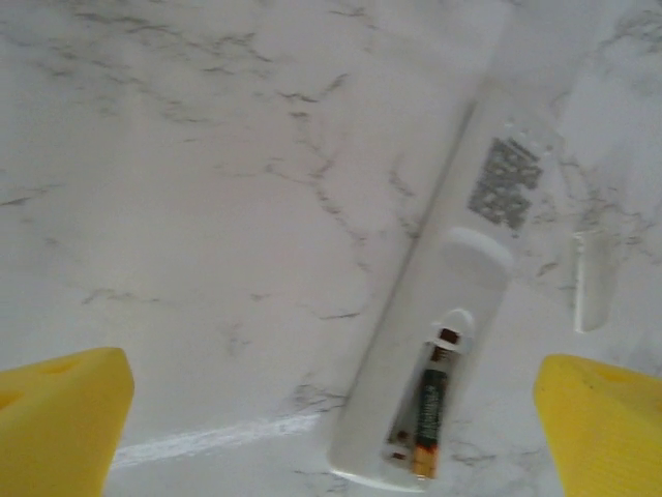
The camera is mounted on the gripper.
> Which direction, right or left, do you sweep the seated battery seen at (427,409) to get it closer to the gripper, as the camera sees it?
Left
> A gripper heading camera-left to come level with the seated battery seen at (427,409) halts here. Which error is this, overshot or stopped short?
Overshot
